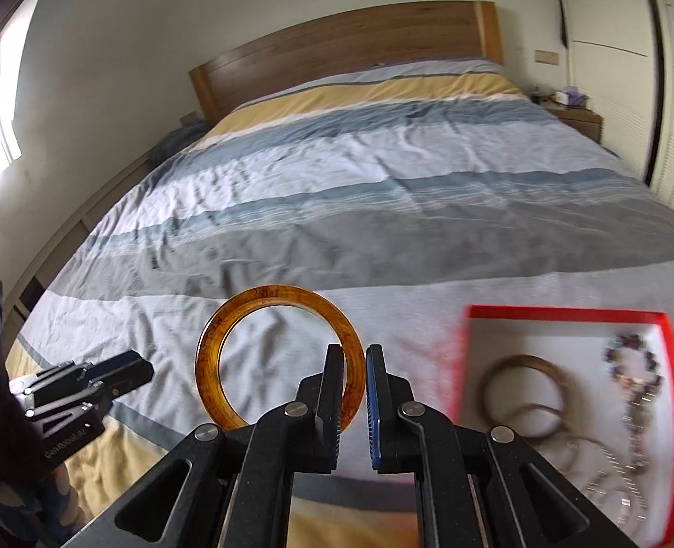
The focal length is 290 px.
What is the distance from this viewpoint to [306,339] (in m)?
0.273

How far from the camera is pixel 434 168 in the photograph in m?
0.471

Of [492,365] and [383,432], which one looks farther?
[492,365]

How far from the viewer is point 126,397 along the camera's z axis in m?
0.265

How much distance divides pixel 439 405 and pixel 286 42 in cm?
180.1

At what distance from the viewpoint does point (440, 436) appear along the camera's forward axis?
0.199 ft

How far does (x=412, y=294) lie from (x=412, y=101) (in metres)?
0.951

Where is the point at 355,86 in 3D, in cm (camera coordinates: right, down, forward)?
(6.9, -83.0, 108.9)

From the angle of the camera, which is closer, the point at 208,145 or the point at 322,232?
the point at 322,232

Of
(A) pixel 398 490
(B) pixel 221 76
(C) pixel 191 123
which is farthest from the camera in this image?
(C) pixel 191 123

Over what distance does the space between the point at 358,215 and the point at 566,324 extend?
303mm

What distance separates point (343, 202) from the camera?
0.451 m

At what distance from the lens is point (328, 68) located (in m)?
1.323

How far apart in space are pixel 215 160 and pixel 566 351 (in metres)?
1.101

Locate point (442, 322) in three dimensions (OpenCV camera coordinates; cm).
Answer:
(9.3, 4.3, 24.2)

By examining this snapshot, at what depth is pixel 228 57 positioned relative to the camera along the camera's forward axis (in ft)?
4.337

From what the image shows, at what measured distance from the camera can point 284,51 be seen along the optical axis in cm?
127.9
